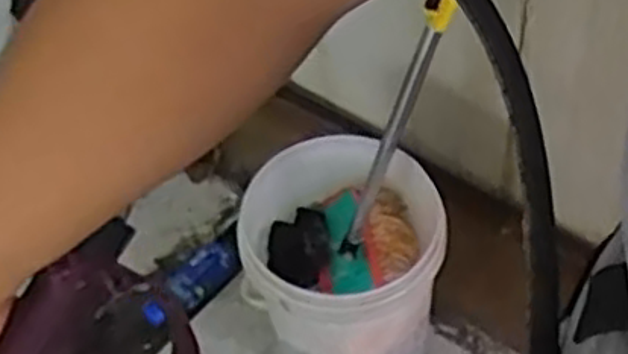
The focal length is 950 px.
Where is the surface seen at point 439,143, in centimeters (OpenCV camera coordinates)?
(20.7, -5.5, 155.1)

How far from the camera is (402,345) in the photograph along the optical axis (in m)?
1.491

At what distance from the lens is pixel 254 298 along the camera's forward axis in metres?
1.437

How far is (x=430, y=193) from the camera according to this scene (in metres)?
1.502

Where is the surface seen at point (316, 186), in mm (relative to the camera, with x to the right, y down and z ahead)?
(6, 15, 1507)

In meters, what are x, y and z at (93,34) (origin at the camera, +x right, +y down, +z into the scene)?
(-0.081, -0.053, 0.378)

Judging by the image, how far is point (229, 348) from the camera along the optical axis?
1.645m

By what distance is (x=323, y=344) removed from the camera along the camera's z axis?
137.4cm

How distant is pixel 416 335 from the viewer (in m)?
1.546

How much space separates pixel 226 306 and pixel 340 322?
0.440 meters

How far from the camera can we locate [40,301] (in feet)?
1.529

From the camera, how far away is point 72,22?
1.237 feet

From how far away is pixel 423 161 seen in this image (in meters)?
1.544
